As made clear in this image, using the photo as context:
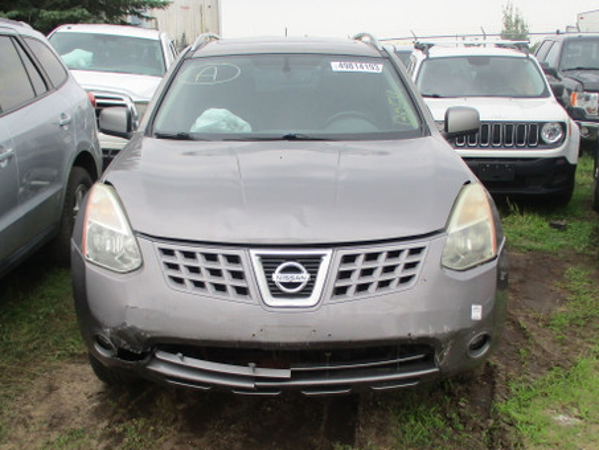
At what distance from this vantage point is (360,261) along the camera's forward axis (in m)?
2.75

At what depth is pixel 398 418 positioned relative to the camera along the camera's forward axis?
3302mm

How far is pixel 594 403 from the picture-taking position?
345 centimetres

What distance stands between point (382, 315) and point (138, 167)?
4.52 ft

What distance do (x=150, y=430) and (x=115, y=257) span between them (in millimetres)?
819

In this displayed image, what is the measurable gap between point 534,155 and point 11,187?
489 centimetres

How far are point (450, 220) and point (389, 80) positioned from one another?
1.67m

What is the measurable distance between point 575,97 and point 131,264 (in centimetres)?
890

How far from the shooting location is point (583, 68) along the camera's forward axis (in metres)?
11.7

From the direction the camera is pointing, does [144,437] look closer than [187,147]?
Yes

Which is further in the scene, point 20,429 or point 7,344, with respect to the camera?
point 7,344

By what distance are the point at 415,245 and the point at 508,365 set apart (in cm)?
138

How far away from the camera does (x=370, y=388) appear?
2756mm

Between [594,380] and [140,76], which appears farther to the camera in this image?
[140,76]

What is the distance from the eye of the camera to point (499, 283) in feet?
9.83

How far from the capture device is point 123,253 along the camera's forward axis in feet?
9.36

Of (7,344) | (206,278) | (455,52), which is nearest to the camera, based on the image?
(206,278)

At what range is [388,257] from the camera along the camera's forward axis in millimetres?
2776

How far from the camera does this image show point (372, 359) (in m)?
2.78

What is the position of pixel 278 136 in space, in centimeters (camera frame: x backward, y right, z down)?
(-382, -11, -45)

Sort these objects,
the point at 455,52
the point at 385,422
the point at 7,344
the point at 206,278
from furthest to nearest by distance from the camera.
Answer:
the point at 455,52
the point at 7,344
the point at 385,422
the point at 206,278

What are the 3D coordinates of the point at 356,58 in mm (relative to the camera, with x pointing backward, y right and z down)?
(-4537, 344, -1006)

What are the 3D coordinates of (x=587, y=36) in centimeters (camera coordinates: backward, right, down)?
(-1190, 455, -297)
